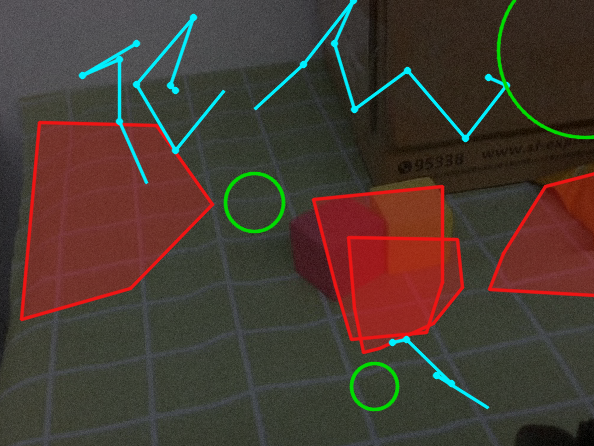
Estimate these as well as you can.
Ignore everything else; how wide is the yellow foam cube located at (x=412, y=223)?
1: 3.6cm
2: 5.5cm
1: 3.6cm
